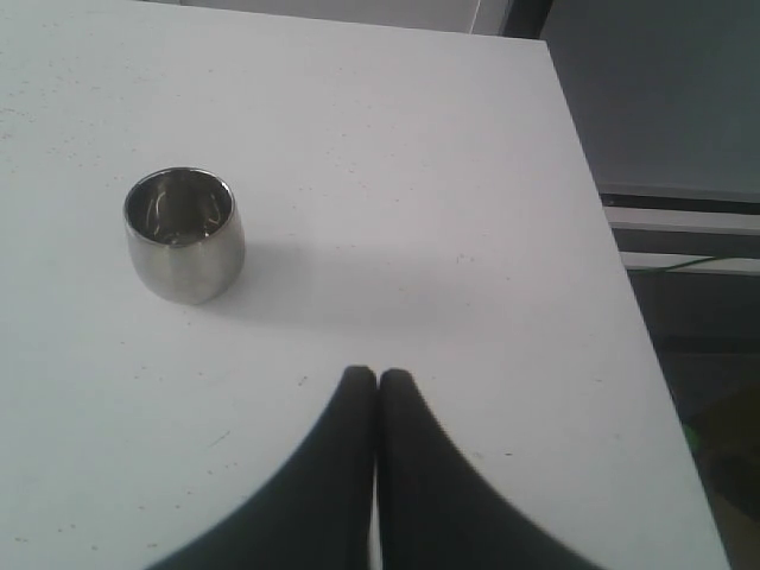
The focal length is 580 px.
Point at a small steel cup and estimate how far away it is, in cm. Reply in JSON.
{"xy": [159, 204], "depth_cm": 39.6}
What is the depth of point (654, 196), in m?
1.37
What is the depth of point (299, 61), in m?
0.60
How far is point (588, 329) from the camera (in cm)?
44.3
